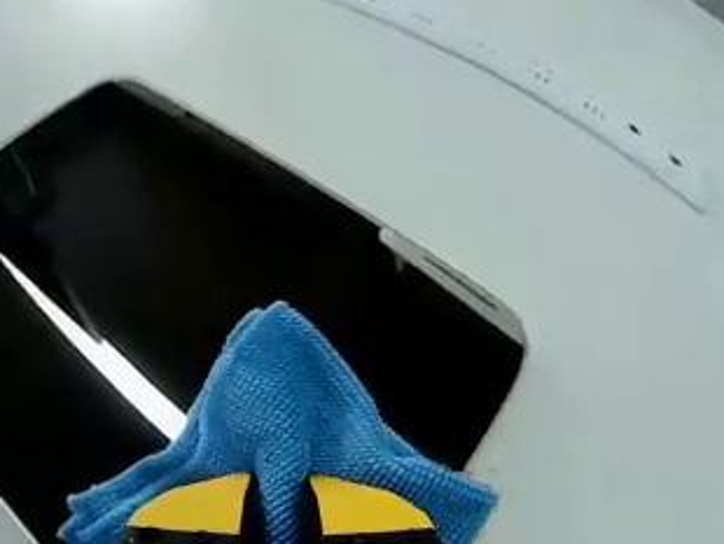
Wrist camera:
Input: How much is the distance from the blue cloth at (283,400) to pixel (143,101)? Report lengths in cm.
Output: 16.9 centimetres
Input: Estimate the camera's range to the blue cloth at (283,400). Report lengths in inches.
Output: 4.8 inches
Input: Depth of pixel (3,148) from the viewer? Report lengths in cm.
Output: 18.1 centimetres
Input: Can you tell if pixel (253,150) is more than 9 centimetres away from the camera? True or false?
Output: True
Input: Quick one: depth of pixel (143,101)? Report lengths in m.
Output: 0.212 metres
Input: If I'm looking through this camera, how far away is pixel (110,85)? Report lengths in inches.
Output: 8.5 inches
